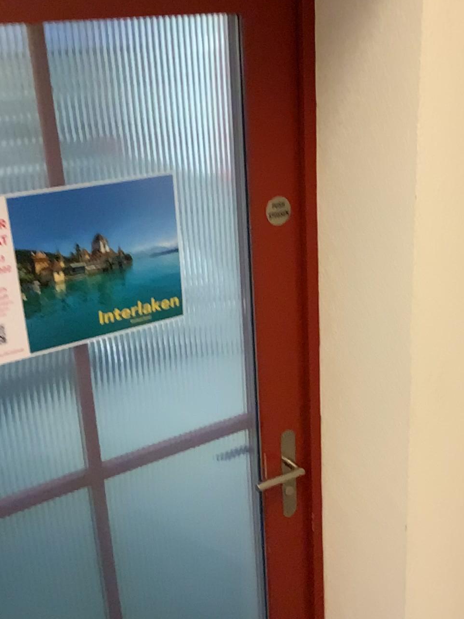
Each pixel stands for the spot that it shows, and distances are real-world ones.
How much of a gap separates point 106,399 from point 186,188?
3.91 feet

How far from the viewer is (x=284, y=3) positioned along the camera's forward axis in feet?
4.68

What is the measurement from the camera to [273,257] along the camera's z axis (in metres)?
1.60

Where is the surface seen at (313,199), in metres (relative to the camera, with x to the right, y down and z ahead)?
(0.17, -0.23, 1.61)

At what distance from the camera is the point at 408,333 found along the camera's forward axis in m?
1.43

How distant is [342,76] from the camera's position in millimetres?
1408

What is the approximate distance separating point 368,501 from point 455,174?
2.37 ft

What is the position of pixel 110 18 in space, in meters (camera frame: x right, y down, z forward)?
(-0.20, -0.48, 1.28)

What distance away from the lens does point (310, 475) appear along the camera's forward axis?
184 cm

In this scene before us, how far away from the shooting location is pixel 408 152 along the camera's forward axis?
1311mm

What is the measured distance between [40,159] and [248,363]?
608mm

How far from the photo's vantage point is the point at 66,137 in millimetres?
2267

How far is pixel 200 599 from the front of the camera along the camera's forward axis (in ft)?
5.99

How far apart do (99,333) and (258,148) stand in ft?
1.56

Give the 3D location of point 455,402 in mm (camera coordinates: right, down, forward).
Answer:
(448, 187, 1539)

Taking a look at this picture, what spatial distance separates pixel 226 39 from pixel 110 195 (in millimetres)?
362

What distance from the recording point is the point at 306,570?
1.94 m

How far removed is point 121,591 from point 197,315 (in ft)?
2.05
